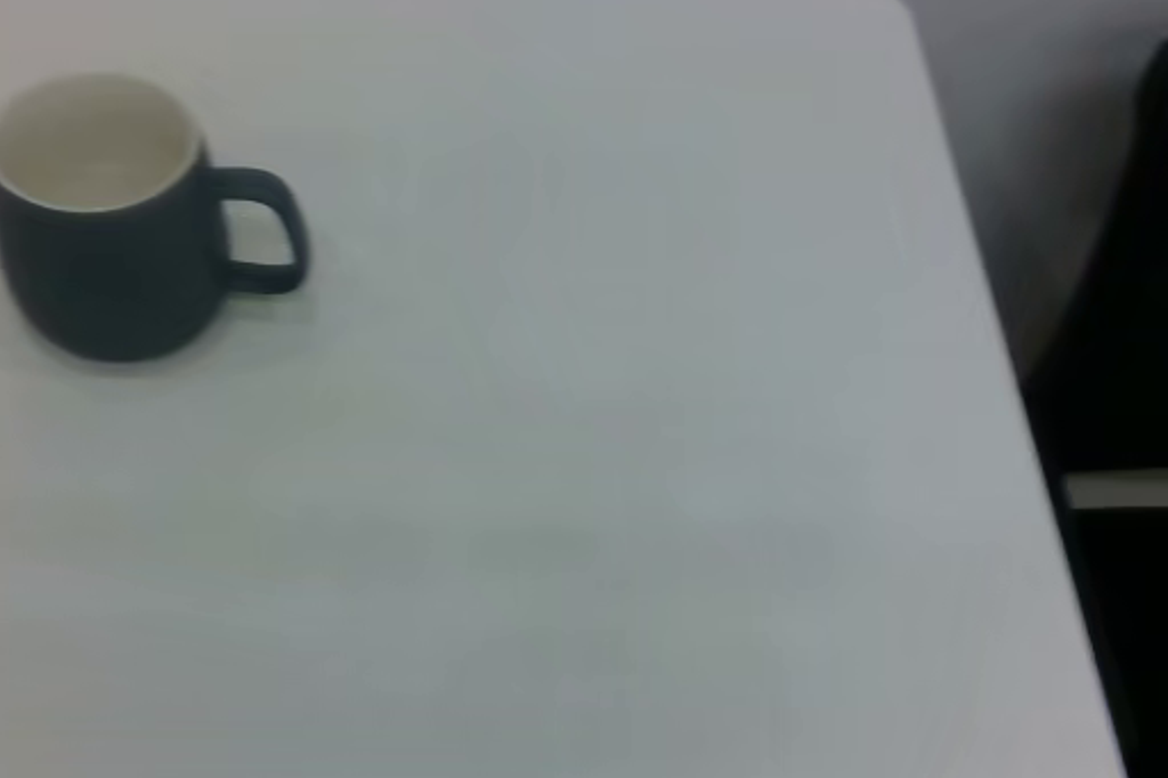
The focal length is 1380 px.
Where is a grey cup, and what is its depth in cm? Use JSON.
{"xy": [119, 215], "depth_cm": 52.1}
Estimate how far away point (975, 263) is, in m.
0.634
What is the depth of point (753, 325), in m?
0.610
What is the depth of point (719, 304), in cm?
61.5
